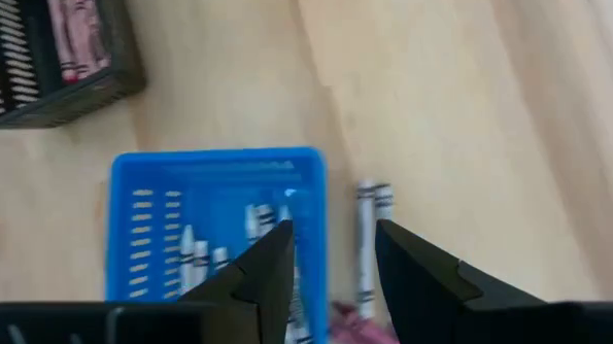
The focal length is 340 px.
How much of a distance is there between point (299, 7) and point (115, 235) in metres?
0.180

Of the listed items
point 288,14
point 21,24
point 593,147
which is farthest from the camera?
point 21,24

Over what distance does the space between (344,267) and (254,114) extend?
115mm

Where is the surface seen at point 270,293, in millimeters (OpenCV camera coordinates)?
(-7, 24, 65)

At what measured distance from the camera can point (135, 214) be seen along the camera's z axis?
183 mm

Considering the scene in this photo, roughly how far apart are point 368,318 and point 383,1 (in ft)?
0.652

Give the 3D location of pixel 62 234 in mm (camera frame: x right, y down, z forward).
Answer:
(-179, 46, 242)

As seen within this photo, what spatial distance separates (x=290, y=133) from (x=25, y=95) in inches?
7.71

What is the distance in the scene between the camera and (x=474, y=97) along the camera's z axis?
0.662 ft

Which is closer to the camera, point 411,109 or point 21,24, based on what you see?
point 411,109

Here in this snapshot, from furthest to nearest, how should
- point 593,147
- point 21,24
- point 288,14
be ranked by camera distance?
1. point 21,24
2. point 288,14
3. point 593,147

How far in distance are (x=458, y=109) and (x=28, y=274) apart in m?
0.321

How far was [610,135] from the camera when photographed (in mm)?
187

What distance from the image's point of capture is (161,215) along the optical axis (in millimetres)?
200

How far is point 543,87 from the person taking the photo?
0.195m

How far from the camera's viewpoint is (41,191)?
0.815ft

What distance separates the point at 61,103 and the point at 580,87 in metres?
0.311

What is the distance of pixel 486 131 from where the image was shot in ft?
0.651

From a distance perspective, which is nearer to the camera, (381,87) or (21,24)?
(381,87)

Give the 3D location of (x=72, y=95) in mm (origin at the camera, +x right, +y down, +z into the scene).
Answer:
(-142, -47, 201)

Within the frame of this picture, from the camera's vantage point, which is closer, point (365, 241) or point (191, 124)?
point (365, 241)

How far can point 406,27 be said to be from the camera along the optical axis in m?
0.213

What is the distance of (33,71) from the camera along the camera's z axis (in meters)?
0.251
